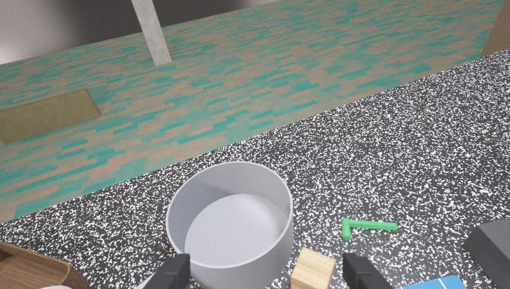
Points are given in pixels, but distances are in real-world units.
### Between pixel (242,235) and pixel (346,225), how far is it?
3.6 inches

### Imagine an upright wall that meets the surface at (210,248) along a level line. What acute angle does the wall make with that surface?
90°

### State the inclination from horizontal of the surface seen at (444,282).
0°

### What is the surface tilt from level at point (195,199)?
89°

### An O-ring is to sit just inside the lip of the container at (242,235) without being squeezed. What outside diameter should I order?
3.8 inches

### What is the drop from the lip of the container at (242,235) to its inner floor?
1.8 inches

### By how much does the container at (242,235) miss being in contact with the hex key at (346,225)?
1.6 inches

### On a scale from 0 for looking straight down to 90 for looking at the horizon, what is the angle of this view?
50°

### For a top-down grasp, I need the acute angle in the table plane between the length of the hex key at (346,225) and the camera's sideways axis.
9°

